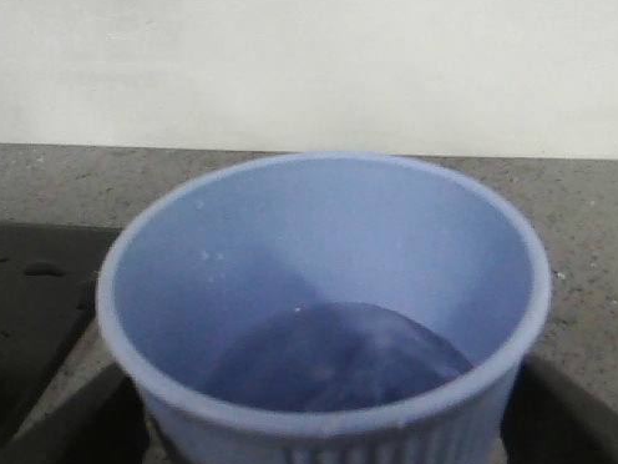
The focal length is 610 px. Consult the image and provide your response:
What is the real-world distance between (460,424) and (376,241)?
0.06 m

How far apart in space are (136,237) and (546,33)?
11.57 inches

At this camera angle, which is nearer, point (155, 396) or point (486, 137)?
point (155, 396)

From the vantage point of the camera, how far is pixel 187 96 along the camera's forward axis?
0.38 metres

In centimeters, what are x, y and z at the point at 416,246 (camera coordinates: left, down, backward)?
(-2.2, 0.3, -12.5)

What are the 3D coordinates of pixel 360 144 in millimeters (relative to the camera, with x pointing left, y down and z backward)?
(-33, -55, -383)

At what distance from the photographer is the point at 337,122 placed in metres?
0.38

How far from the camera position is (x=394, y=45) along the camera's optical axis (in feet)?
1.13

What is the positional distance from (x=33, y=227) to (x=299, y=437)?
297mm

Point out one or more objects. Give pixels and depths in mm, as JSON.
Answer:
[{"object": "pale ribbed cup", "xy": [327, 362], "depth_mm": 132}]

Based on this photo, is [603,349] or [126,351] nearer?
[126,351]

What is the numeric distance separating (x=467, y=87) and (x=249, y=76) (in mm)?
129

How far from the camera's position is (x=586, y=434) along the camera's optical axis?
0.08 m

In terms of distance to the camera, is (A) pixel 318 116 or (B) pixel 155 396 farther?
(A) pixel 318 116

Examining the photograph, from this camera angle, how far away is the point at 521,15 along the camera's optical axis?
1.068 feet

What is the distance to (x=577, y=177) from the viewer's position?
1.151 feet

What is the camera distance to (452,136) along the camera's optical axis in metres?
0.37

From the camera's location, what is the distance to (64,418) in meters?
0.09
